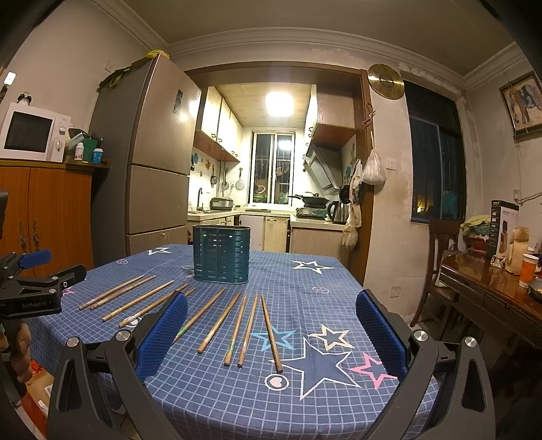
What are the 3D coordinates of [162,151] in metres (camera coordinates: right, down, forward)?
(-0.617, -0.452, 1.019)

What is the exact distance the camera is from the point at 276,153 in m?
3.630

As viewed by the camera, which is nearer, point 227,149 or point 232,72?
point 232,72

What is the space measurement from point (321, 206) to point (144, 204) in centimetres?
183.5

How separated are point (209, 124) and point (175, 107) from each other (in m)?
1.124

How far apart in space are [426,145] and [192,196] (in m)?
2.771

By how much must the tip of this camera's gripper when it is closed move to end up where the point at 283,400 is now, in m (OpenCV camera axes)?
(0.013, 0.144, 0.038)

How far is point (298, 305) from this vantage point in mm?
405

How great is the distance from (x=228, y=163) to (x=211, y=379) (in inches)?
145.07

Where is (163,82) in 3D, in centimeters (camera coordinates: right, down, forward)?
(-61.3, -85.5, 85.7)

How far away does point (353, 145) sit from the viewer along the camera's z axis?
177.9cm

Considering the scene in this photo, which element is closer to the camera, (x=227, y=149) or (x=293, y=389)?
(x=293, y=389)

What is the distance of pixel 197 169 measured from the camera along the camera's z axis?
273.4 cm

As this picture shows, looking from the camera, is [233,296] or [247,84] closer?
[233,296]

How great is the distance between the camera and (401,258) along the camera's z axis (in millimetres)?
1398

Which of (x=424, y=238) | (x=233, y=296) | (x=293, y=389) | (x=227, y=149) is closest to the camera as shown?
(x=293, y=389)

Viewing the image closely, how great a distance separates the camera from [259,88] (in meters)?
2.101

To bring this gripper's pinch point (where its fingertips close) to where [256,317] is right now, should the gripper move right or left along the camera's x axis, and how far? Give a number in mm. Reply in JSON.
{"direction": "left", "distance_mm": 25}

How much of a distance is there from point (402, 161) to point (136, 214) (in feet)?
5.921

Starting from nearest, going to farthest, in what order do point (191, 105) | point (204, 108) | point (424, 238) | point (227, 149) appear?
point (191, 105) < point (424, 238) < point (204, 108) < point (227, 149)

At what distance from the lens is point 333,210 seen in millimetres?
1835

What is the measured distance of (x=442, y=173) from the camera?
4.494ft

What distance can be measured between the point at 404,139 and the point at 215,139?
2.045 m

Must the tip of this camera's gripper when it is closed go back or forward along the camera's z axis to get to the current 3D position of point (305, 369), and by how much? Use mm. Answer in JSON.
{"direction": "forward", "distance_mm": 91}

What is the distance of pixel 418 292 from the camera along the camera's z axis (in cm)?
141.2

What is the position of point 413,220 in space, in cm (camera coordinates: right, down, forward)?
(112.1, -8.2, 135.9)

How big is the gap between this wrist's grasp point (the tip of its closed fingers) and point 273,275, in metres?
0.479
